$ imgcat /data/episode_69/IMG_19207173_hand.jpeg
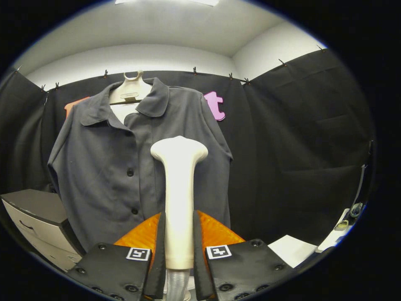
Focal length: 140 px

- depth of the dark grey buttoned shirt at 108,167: 0.249 metres
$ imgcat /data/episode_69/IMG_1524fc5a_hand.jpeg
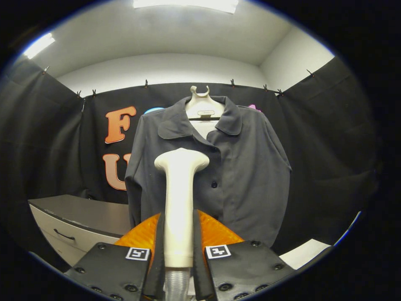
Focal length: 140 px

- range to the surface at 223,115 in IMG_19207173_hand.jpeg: 1.110 metres
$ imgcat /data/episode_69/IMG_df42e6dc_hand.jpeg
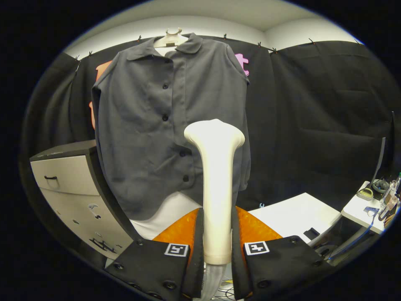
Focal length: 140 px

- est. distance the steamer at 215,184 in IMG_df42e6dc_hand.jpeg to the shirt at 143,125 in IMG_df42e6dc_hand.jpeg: 0.265 metres
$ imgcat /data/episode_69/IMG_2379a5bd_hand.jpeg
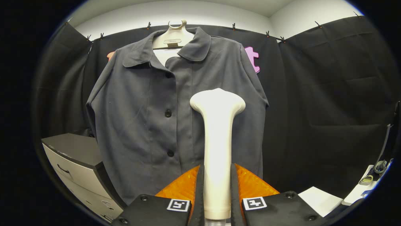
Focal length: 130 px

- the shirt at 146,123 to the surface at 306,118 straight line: 1.174 metres
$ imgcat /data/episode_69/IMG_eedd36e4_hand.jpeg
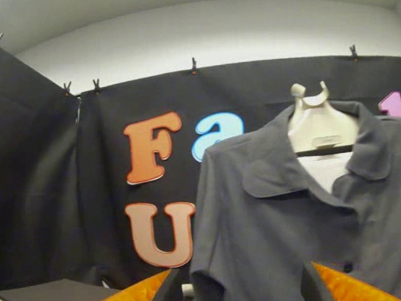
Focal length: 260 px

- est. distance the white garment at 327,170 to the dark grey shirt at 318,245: 0.129 metres
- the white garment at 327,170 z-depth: 0.352 metres
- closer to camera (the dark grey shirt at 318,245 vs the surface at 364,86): the dark grey shirt at 318,245
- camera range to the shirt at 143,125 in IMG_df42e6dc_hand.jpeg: 0.318 metres
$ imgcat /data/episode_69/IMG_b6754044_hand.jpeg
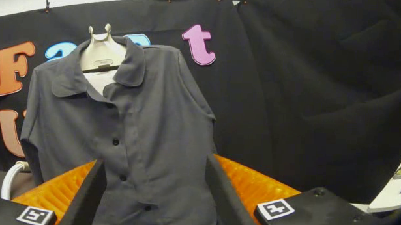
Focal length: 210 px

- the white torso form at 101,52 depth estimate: 0.497 metres
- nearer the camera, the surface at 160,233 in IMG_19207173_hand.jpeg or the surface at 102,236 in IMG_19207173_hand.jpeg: the surface at 160,233 in IMG_19207173_hand.jpeg
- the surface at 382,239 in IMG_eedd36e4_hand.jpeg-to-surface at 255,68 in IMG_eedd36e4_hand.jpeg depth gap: 0.983 metres
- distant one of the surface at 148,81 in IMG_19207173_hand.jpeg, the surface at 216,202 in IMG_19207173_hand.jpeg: the surface at 148,81 in IMG_19207173_hand.jpeg
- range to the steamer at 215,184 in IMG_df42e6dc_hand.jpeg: 0.139 metres
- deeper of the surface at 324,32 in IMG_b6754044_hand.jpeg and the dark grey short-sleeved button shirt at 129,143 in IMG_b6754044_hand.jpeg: the surface at 324,32 in IMG_b6754044_hand.jpeg
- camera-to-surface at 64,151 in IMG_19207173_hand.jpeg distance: 0.201 metres
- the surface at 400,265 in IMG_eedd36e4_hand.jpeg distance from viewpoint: 0.251 metres
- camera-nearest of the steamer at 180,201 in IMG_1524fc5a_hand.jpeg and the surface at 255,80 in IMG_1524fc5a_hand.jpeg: the steamer at 180,201 in IMG_1524fc5a_hand.jpeg
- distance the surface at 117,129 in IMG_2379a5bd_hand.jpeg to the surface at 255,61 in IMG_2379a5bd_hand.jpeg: 1.184 metres
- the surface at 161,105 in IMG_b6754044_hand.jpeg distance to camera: 0.502 metres
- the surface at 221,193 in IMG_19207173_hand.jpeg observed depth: 0.285 metres
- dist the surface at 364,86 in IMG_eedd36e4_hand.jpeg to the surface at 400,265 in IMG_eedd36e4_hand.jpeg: 1.124 metres
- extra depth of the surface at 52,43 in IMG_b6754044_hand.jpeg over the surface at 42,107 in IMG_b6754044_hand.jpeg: 0.567 metres
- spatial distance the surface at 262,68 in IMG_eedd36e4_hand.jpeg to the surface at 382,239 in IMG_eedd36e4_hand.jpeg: 1.162 metres
